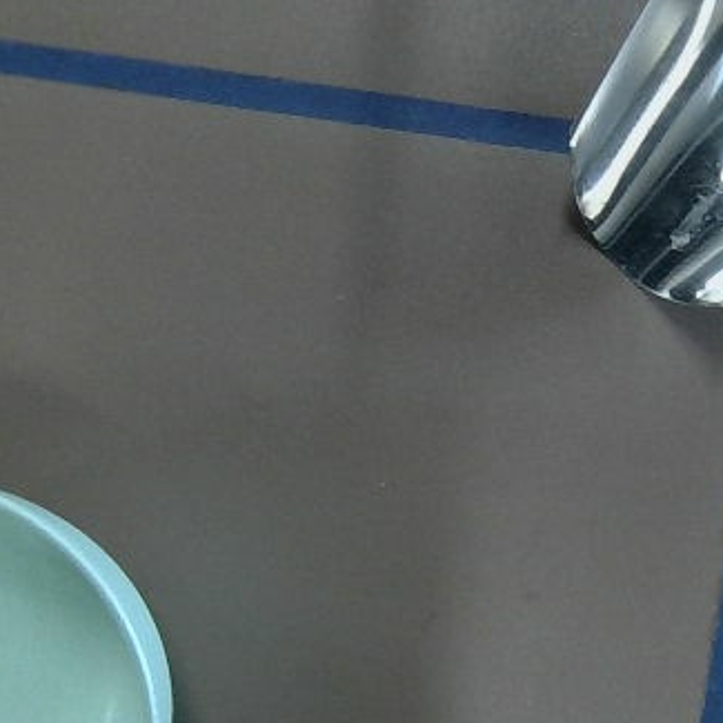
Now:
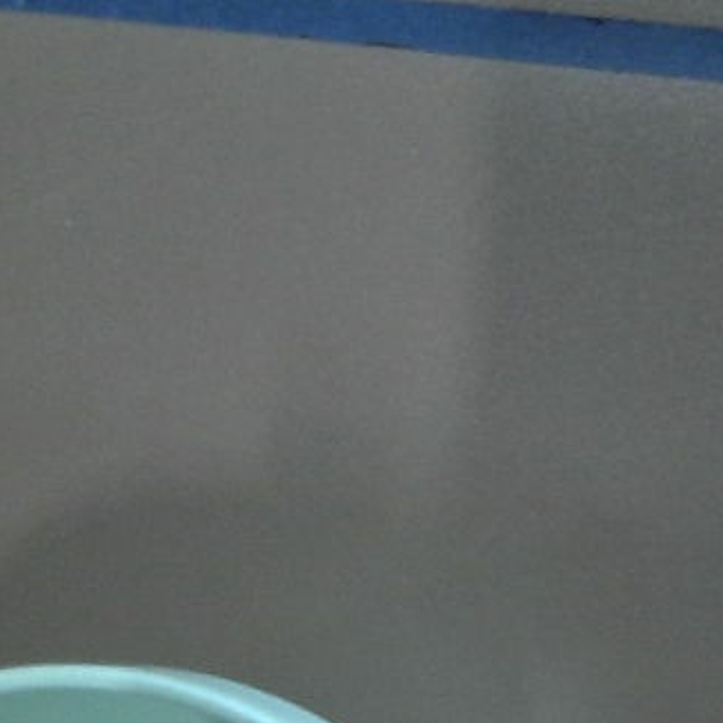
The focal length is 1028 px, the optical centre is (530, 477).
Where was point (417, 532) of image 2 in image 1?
[133, 407]
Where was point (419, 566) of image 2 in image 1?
[135, 429]
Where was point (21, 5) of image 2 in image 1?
out of view
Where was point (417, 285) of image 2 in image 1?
[130, 247]
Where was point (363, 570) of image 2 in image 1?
[99, 432]
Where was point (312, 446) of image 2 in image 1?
[64, 350]
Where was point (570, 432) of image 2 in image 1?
[230, 344]
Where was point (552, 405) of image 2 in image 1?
[219, 327]
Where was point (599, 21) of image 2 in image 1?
[246, 77]
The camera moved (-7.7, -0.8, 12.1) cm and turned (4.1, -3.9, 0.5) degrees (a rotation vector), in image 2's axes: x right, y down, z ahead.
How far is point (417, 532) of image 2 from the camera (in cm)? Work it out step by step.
Same point in image 1: (133, 407)
Lens distortion: small
Corrected for the turn = (133, 407) rotated by (-4.1, 3.9, -0.5) degrees = (212, 485)
Parallax in x = 212 - 417 = -205 px
Pixels from centre = 212 - 530 = -318 px
Depth = (focal length × move right - pixels from centre × move ahead) / parallax = (1028 × (-7.7) - (-318) × 12.1) / (-205) = (-7915.6 - (-3847.8)) / (-205) = -4067.8 / (-205) = 19.8 cm
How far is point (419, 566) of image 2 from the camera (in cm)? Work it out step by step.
Same point in image 1: (135, 429)
Lens distortion: small
Corrected for the turn = (135, 429) rotated by (-4.1, 3.9, -0.5) degrees = (214, 506)
Parallax in x = 214 - 419 = -205 px
Pixels from centre = 214 - 530 = -316 px
Depth = (focal length × move right - pixels from centre × move ahead) / parallax = (1028 × (-7.7) - (-316) × 12.1) / (-205) = (-7915.6 - (-3823.6)) / (-205) = -4092 / (-205) = 20.0 cm
